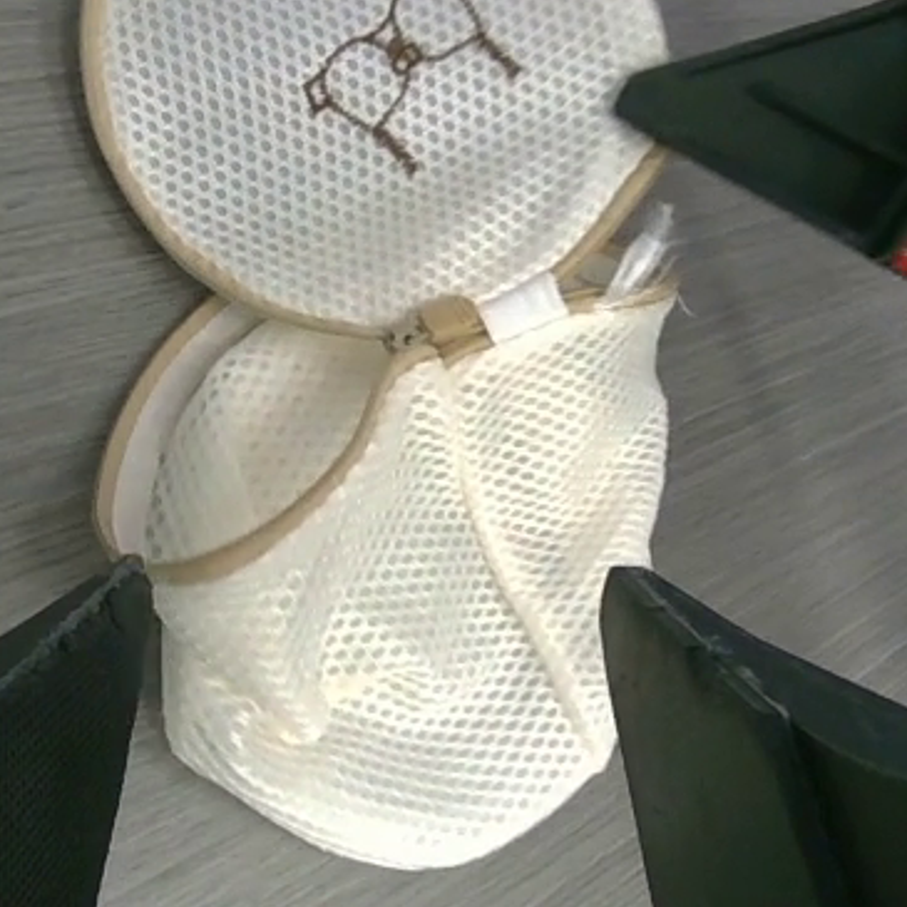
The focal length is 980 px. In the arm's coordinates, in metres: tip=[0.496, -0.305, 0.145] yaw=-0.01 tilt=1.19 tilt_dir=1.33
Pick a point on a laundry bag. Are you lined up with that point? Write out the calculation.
Laundry bag: pixel (386, 465)
Spot straight below the gripper: (200, 628)
Error right in the picture ≈ 0.040 m
Error up in the picture ≈ 0.039 m
Picture right, in the arm's axes = (cos(yaw), sin(yaw)) = (cos(-0.01), sin(-0.01)) = (1.000, -0.010)
Picture up, in the arm's axes = (-sin(yaw), cos(yaw)) = (0.010, 1.000)
Move = error right × picture right + error up × picture up = 0.040 × (1.000, -0.010) + 0.039 × (0.010, 1.000) = (0.040, 0.039) m
Goal = tip + move = (0.496, -0.305) + (0.040, 0.039) = (0.536, -0.266) m
Length of the move = √(0.040² + 0.039²) = 0.056 m
Lined up (within 0.02 m)? 0.056 ≥ 0.02, so no
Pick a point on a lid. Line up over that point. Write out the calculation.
Lid: pixel (359, 68)
Spot straight below the gripper: (200, 628)
Error right in the picture ≈ 0.032 m
Error up in the picture ≈ 0.149 m
Picture right, in the arm's axes = (cos(yaw), sin(yaw)) = (cos(-0.01), sin(-0.01)) = (1.000, -0.010)
Picture up, in the arm's axes = (-sin(yaw), cos(yaw)) = (0.010, 1.000)
Move = error right × picture right + error up × picture up = 0.032 × (1.000, -0.010) + 0.149 × (0.010, 1.000) = (0.033, 0.149) m
Goal = tip + move = (0.496, -0.305) + (0.033, 0.149) = (0.529, -0.156) m
Length of the move = √(0.033² + 0.149²) = 0.153 m
Already lined up (within 0.02 m)? 0.153 ≥ 0.02, so no
